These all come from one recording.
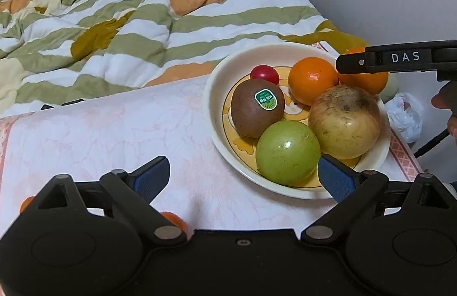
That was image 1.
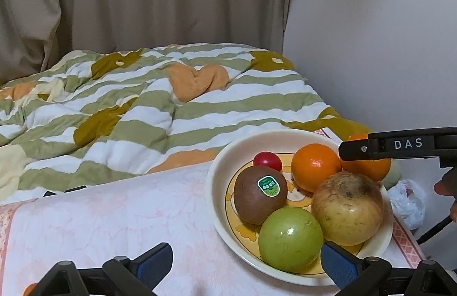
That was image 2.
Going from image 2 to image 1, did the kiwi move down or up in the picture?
up

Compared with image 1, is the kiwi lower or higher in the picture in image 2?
lower

